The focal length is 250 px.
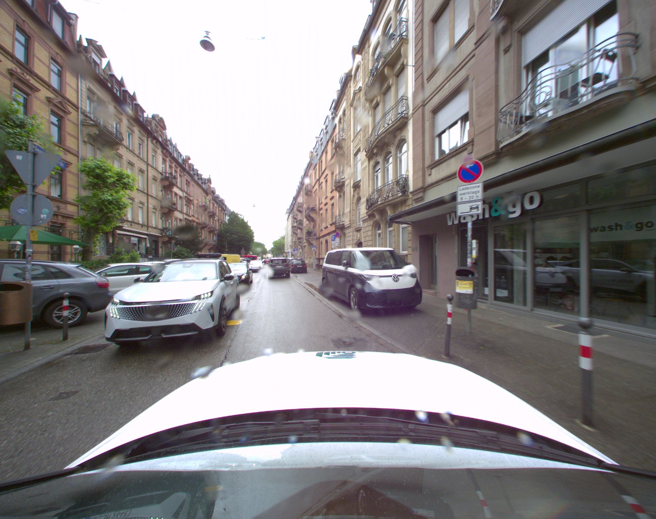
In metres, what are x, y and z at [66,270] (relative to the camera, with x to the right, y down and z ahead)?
(-6.45, 0.30, 5.96)

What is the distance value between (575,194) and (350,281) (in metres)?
5.99

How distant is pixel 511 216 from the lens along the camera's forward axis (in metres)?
5.73

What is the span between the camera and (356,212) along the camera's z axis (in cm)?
1874

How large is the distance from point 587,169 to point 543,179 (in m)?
0.65

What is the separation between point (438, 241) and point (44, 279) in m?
11.1

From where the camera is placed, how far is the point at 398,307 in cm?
648

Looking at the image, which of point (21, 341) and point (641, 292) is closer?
point (641, 292)

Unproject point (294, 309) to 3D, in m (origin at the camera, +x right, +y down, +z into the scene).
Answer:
(-1.17, 1.56, 7.51)

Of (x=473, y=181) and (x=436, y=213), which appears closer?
(x=473, y=181)

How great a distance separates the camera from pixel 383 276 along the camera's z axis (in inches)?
258

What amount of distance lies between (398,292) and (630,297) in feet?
13.2

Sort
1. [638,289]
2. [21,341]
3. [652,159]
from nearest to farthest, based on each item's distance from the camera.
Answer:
[652,159] → [638,289] → [21,341]

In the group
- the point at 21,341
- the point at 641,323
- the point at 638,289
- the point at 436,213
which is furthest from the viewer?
the point at 436,213

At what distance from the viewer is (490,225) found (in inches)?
270

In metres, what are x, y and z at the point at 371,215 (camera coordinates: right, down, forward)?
(2.42, -2.59, 15.15)

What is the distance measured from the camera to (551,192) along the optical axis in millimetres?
5925

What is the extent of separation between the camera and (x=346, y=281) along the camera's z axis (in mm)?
7433

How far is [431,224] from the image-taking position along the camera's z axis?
9.36 metres

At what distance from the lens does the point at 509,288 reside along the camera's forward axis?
23.0ft

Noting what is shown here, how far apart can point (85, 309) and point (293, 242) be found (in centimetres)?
6426

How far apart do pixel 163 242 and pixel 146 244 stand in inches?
206

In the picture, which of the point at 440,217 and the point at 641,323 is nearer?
the point at 641,323
